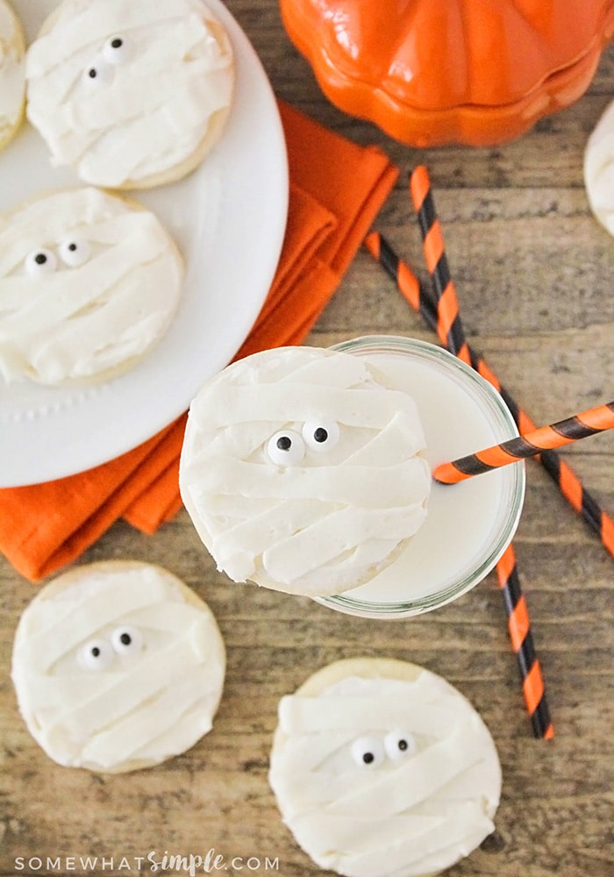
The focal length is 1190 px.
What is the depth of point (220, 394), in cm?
32.2
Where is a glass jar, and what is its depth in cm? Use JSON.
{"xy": [455, 506], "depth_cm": 36.3}
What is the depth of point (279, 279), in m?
0.414
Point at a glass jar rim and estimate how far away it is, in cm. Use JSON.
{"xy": [512, 481], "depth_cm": 36.4}
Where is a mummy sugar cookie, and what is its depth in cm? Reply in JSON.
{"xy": [303, 470], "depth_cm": 32.0}
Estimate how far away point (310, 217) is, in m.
0.414
